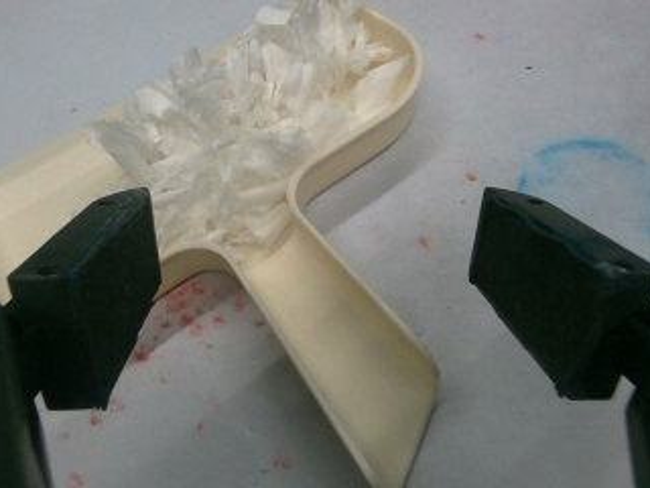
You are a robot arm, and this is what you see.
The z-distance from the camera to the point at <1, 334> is 6 cm.
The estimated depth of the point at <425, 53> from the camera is 18 cm.
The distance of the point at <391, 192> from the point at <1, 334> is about 12 cm.
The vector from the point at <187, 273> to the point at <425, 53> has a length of 13 cm.
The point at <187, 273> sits 14 cm from the camera.
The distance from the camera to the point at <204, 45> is 20 cm.
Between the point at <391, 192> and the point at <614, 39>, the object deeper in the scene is the point at <614, 39>.
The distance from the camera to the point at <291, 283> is 13 cm.
